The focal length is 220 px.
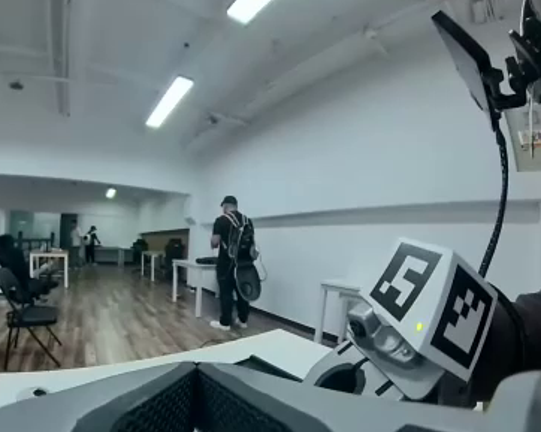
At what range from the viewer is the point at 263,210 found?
336.6 cm

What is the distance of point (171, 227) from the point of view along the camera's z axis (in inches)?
203.90

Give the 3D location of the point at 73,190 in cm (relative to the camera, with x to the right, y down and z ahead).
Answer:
(-453.1, -79.9, 405.0)

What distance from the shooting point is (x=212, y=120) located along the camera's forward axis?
329.0 centimetres

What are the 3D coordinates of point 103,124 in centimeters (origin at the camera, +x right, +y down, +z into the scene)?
(-293.1, -186.0, 337.2)

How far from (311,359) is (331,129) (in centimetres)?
264.2

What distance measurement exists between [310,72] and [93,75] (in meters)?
2.891

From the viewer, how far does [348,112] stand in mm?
2569

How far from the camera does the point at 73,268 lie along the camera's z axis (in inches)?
158.19

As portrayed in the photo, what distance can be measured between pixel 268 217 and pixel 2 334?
140.63 inches

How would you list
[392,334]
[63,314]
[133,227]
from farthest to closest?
[133,227]
[63,314]
[392,334]

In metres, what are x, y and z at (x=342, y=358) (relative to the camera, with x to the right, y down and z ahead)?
(0.071, 0.120, 0.182)

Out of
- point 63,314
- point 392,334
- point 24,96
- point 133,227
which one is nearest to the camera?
point 392,334

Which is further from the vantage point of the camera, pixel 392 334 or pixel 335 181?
pixel 335 181

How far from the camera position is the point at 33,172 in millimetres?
2409

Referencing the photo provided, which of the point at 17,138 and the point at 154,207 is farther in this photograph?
the point at 154,207

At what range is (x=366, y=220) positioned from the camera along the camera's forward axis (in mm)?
2447

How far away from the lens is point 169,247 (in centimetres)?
467.7

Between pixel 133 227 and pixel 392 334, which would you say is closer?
pixel 392 334

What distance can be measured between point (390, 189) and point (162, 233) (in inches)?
195.27

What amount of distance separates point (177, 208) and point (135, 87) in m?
3.002

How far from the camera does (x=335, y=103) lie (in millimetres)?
2687

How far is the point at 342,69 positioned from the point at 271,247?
2444 mm
